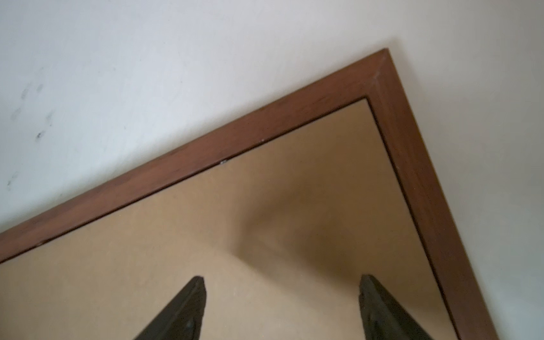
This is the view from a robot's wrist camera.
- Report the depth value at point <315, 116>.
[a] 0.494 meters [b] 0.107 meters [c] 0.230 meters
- b
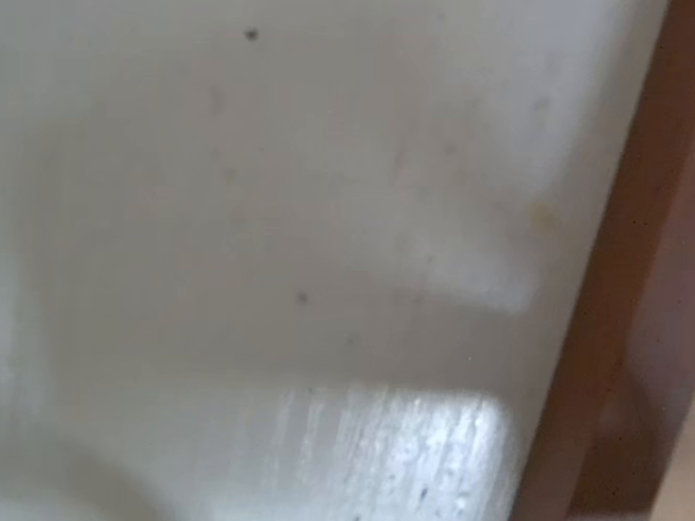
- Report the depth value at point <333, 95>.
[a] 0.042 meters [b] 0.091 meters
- b
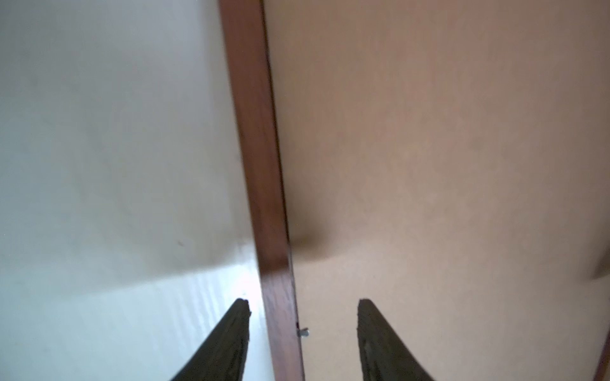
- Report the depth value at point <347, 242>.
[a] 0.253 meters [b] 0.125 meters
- b
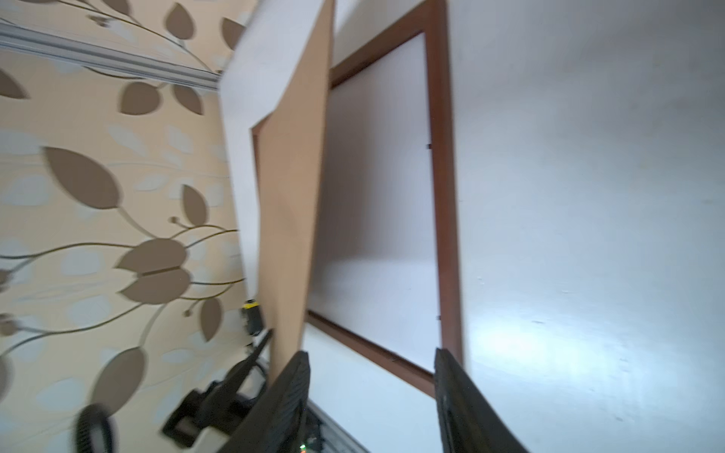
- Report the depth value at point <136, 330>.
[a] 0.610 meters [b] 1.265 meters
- a
